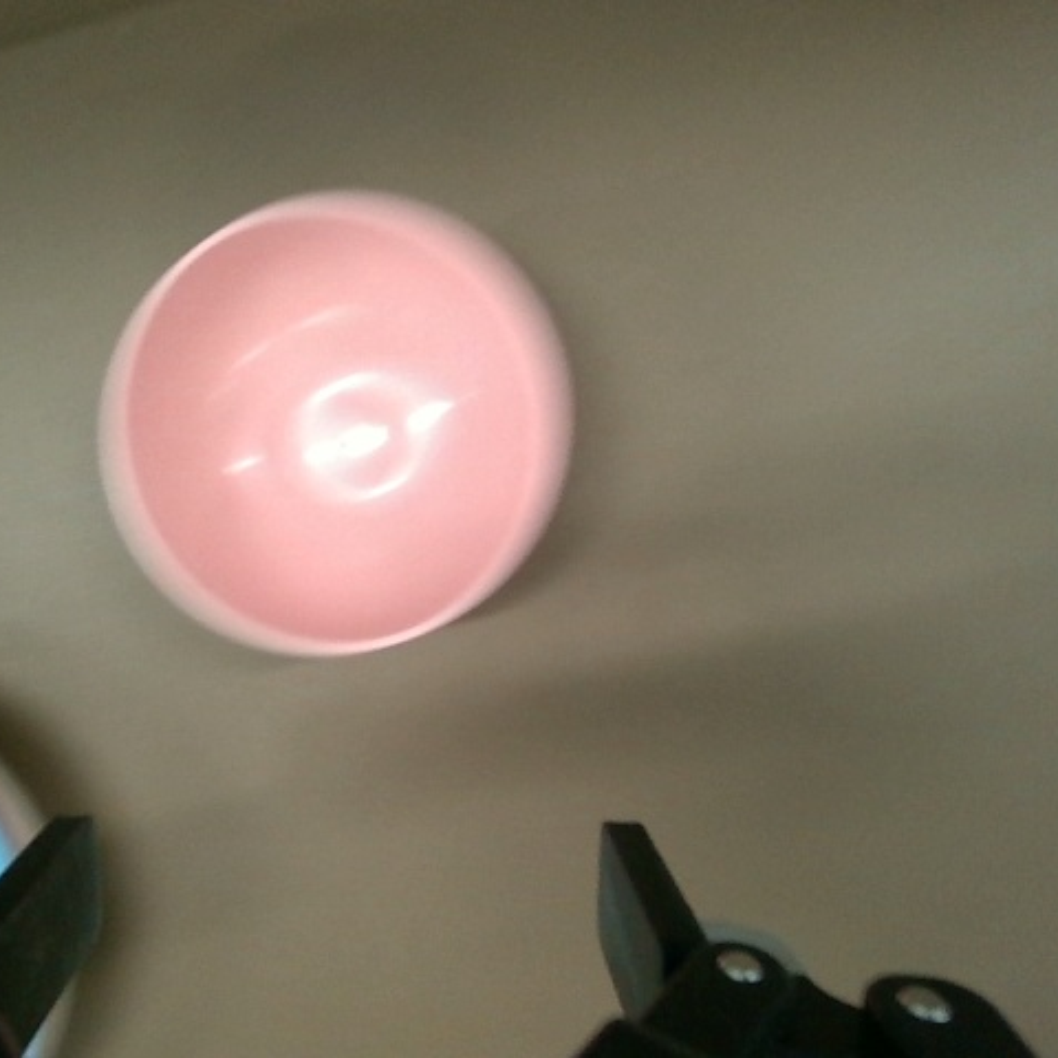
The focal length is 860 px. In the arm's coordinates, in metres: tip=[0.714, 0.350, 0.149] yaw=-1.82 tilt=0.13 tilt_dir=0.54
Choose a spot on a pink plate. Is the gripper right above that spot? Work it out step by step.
Pink plate: at (336, 424)
Where the gripper would land: (419, 688)
Offset right in the picture ~ -0.025 m
Offset up in the picture ~ 0.095 m
Picture right, in the arm's axes = (cos(yaw), sin(yaw)) = (cos(-1.82), sin(-1.82)) = (-0.247, -0.969)
Picture up, in the arm's axes = (-sin(yaw), cos(yaw)) = (0.969, -0.247)
Move = offset right * picture right + offset up * picture up = -0.025 * (-0.247, -0.969) + 0.095 * (0.969, -0.247) = (0.098, 0.001) m
Target = tip + move = (0.714, 0.350) + (0.098, 0.001) = (0.812, 0.351) m
Distance to move = sqrt(0.098**2 + 0.001**2) = 0.098 m
Lined up (within 0.02 m)? 0.098 >= 0.02, so no
